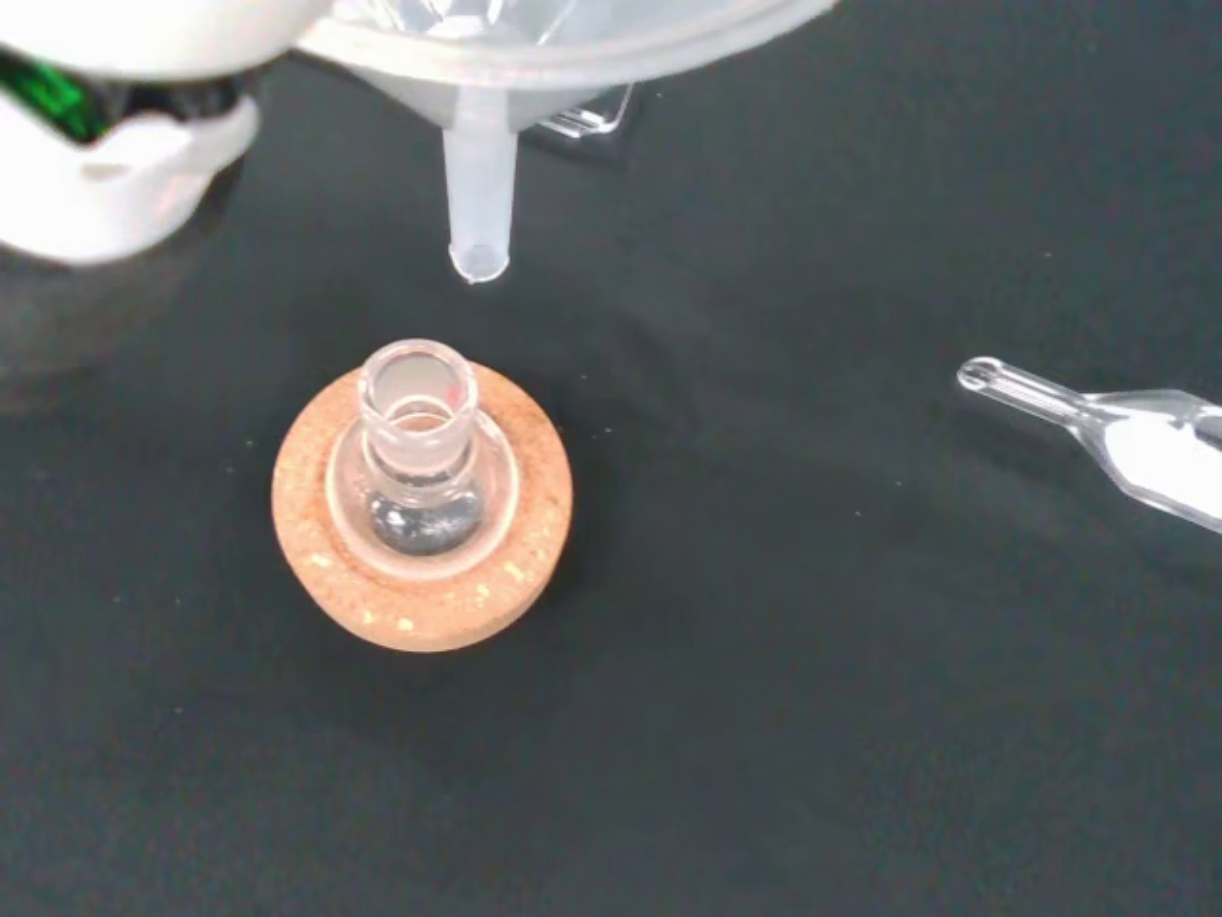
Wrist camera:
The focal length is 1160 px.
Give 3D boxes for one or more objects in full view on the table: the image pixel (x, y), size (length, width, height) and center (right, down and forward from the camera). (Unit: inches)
clear glass piece: [422, 484]; [1.9, 1.6, 3.4]; [-1.9, 0.3, 11.5] in

